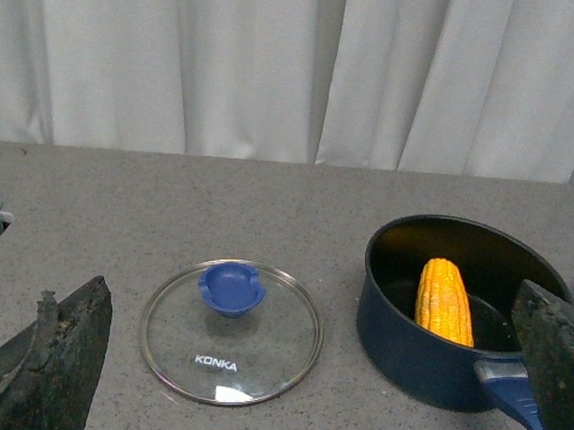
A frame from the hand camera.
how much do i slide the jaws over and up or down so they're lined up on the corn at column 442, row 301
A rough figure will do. Right: 15 centimetres, down: 22 centimetres.
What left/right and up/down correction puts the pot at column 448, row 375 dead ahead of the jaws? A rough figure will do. Right: 13 centimetres, down: 23 centimetres.
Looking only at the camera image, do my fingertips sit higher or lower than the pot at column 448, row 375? Higher.
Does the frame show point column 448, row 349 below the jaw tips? Yes.
